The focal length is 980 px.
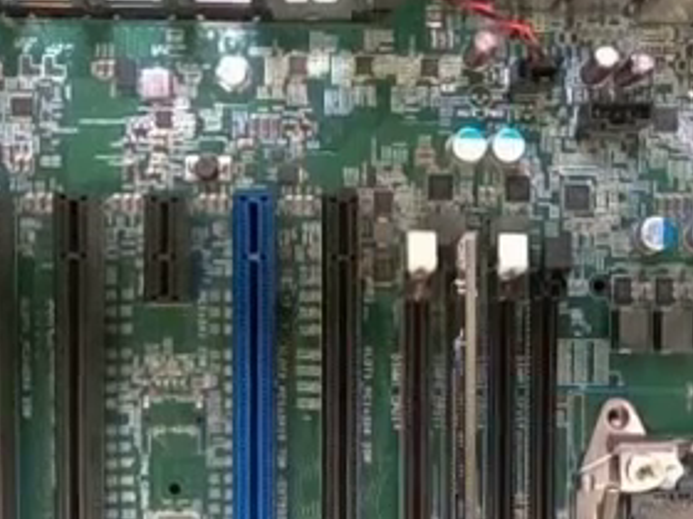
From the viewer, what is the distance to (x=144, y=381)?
0.765 ft

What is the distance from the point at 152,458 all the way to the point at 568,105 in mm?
131

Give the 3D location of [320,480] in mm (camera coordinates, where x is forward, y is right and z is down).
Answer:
(223, -6, 51)

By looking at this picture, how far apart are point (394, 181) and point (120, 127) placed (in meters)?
0.066

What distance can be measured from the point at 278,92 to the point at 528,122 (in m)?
0.060

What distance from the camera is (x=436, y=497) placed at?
23.0 centimetres

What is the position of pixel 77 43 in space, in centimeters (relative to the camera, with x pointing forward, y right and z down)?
(23.8, -6.3, -5.1)

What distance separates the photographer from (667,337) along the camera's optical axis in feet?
0.753

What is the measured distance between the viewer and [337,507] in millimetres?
224

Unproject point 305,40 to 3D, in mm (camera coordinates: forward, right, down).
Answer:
(239, -9, -52)

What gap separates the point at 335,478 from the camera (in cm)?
22.3

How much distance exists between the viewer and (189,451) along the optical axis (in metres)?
0.232

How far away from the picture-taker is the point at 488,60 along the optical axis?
9.27 inches

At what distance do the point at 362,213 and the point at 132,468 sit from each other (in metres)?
0.082

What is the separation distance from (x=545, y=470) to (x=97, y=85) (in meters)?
0.141

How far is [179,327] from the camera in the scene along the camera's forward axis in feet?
0.768

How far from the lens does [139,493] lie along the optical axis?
0.758 ft

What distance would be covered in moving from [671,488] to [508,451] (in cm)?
4.1
